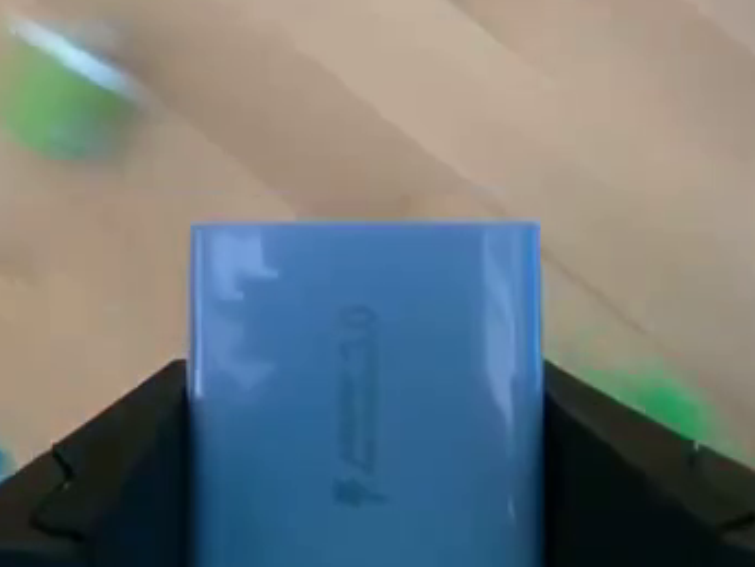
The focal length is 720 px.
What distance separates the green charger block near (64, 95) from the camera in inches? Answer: About 10.5 inches.
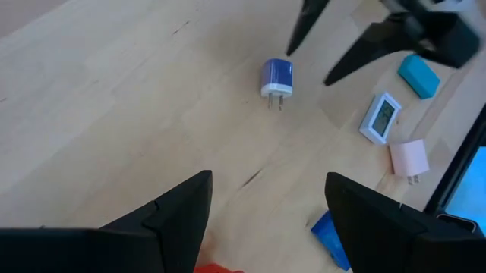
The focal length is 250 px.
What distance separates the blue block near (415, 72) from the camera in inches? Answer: About 13.7 inches.
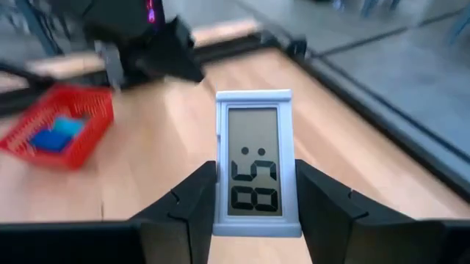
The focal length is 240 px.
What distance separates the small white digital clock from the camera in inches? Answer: About 3.7 inches.
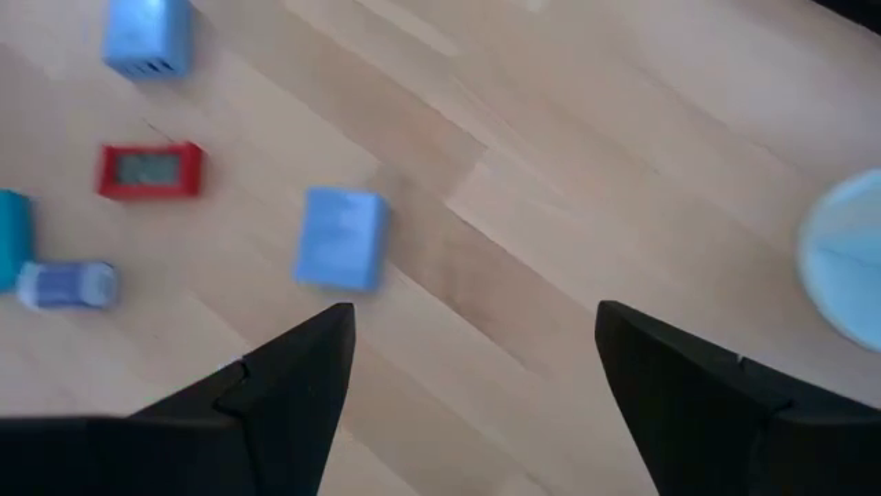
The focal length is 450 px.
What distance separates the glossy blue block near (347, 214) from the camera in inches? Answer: About 10.1 inches.
